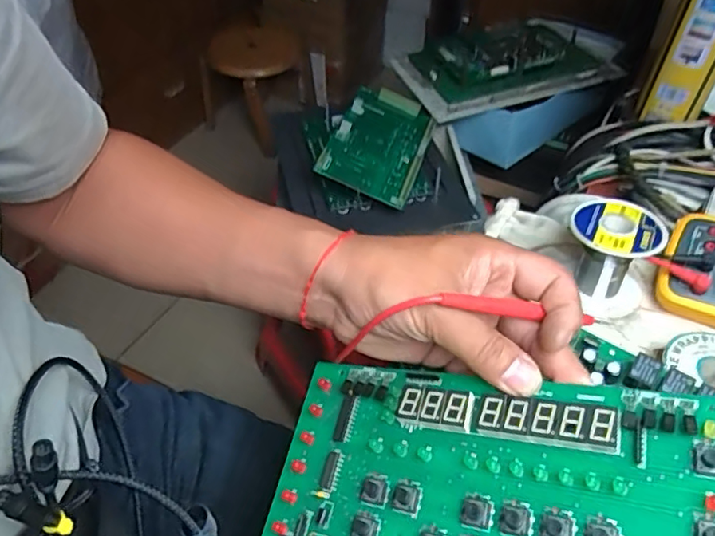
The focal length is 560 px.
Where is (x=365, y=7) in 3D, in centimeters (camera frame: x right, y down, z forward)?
(2.0, -71.8, 154.8)

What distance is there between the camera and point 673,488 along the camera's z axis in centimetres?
23.7

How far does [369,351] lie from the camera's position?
0.321 m

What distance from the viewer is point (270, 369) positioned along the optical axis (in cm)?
112.8

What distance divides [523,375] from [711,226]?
25.0 centimetres

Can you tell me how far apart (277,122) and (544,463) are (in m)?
0.692

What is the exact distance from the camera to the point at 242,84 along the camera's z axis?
4.860 feet

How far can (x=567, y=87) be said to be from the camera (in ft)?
2.777

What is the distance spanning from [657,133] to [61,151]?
544 millimetres

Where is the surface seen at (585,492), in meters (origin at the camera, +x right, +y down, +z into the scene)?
(0.102, 0.100, 0.251)

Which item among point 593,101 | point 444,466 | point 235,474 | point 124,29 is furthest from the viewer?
point 124,29

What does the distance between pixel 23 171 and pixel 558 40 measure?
0.859 m

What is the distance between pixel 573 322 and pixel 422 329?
2.89 inches

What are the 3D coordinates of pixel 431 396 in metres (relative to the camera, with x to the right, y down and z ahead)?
(0.039, 0.068, 0.299)

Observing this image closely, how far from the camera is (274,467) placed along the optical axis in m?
0.482

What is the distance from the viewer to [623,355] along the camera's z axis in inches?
14.02

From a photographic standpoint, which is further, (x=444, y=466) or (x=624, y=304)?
(x=624, y=304)

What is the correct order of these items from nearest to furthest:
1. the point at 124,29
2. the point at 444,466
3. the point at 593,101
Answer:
the point at 444,466
the point at 593,101
the point at 124,29

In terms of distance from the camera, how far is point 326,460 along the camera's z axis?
1.022 feet

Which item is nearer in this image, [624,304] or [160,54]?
[624,304]

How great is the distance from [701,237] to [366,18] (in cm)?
133.9

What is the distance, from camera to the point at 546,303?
0.954 feet

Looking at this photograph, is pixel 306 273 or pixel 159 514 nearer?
pixel 306 273
